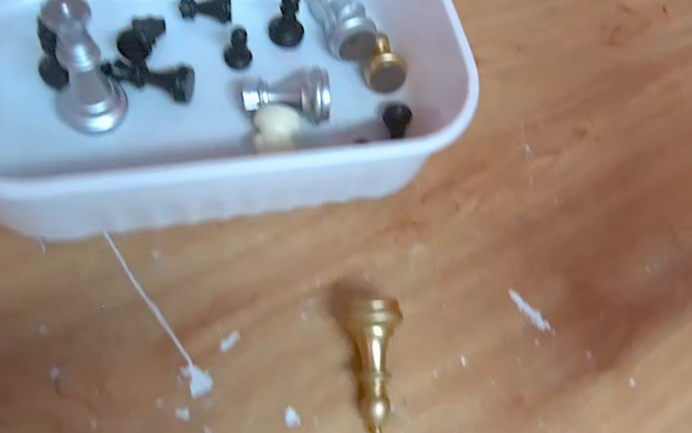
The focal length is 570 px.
Q: Find the distance between the spot at pixel 460,147 and the camera. [millimetres] Reply in plain English.
A: The camera is 347 mm from the spot at pixel 460,147.
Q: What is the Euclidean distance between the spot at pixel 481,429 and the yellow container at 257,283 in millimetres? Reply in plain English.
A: I don't see any yellow container in this image.
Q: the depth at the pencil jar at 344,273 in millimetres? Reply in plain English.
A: I don't see a pencil jar.
Q: Give a pixel on the box, and its distance along the optical axis in millimetres.
A: 176,197, 246 mm
Q: Depth to the spot at pixel 41,246, please. [millimetres] Reply in plain English.
A: Roughly 267 mm.
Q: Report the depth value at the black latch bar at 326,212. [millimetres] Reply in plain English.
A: No black latch bar in view, so I can't say.
